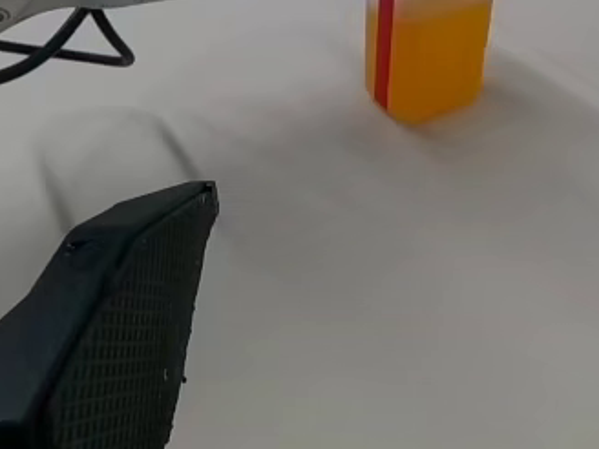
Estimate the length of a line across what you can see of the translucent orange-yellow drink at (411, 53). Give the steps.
True size ≈ 6.2 cm
Edge pixels: (368, 52), (485, 56)
Size in the image = √((485 − 368)² + (56 − 52)²) = 117 px
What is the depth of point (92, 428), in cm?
6.4
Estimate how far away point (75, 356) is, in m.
0.062
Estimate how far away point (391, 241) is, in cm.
29.2
